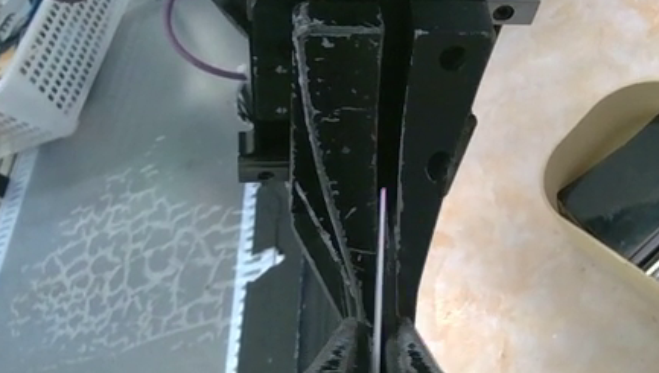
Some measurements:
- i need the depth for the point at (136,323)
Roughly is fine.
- About 56 centimeters from the camera.
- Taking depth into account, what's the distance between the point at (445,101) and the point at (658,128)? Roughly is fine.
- 24 centimeters or so.
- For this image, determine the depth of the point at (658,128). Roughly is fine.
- It's about 36 centimeters away.
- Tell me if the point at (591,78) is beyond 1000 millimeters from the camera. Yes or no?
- No.
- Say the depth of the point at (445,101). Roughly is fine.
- It's 18 centimeters away.
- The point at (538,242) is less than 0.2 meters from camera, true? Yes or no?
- No.
